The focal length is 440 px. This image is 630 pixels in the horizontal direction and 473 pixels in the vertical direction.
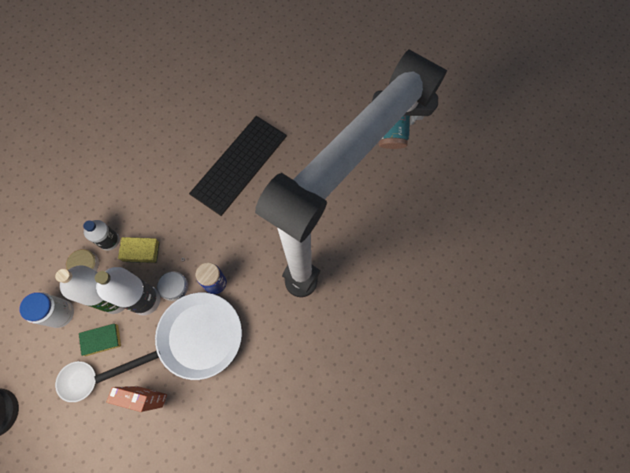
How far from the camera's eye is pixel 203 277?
119.9 centimetres

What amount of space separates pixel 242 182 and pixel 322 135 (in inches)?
12.73

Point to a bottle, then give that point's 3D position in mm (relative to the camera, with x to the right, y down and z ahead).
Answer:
(127, 291), at (-460, 134, 1069)

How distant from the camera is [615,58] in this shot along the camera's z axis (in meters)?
1.66

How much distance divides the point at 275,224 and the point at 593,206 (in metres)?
1.28

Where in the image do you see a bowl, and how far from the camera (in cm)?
(75,381), 122.0 cm

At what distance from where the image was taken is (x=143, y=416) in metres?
1.20

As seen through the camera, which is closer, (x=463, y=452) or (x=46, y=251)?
(x=463, y=452)

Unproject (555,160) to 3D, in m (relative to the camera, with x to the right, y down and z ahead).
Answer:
(0.831, -0.262, 1.509)

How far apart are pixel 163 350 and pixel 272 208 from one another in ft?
2.57

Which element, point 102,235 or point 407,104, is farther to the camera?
point 102,235

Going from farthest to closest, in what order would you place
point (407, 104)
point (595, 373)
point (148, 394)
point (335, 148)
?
1. point (595, 373)
2. point (148, 394)
3. point (407, 104)
4. point (335, 148)

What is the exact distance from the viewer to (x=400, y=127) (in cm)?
112.4

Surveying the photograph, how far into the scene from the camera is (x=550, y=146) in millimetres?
1526

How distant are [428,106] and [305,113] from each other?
2.086 feet

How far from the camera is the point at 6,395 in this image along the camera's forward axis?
1175 mm

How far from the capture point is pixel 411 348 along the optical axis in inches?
50.83

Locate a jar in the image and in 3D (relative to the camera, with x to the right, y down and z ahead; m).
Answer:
[46, 310], at (-0.704, 0.193, 1.148)

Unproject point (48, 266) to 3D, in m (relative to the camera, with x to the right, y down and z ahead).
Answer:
(-0.806, 0.092, 1.320)

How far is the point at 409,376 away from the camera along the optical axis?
1266 mm
